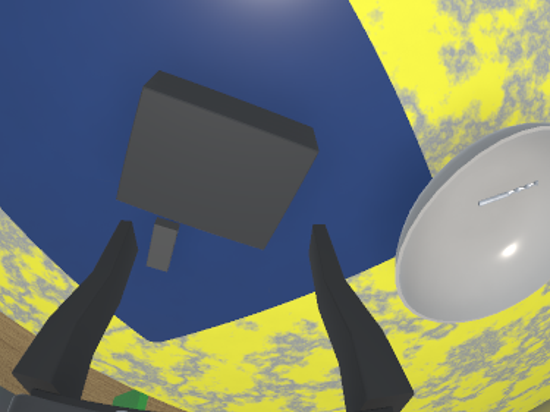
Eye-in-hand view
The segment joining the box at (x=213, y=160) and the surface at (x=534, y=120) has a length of 25.8 cm.
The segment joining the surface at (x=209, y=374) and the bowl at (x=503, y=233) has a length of 39.2 cm.
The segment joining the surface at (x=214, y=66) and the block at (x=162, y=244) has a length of 15.5 cm.
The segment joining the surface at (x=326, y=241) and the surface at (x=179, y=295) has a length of 26.2 cm.
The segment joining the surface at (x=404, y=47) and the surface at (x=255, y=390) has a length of 47.1 cm.
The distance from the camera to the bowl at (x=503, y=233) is 31.0 cm.
